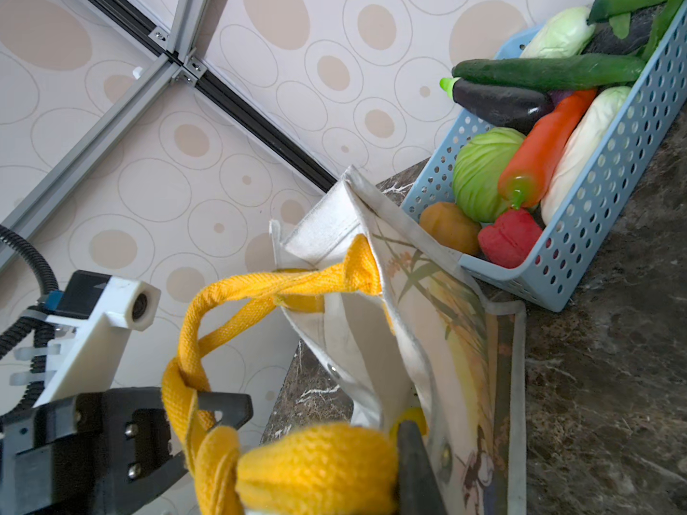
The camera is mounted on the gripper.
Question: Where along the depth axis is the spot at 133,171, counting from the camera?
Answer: The camera is 589 mm from the spot at 133,171.

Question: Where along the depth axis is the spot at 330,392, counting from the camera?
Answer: The camera is 480 mm from the spot at 330,392.

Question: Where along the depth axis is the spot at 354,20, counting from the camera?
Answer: The camera is 467 mm from the spot at 354,20.

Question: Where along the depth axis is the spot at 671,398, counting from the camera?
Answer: The camera is 186 mm from the spot at 671,398.

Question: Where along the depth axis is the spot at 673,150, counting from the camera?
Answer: The camera is 251 mm from the spot at 673,150.

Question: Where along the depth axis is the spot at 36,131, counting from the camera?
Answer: The camera is 531 mm from the spot at 36,131.

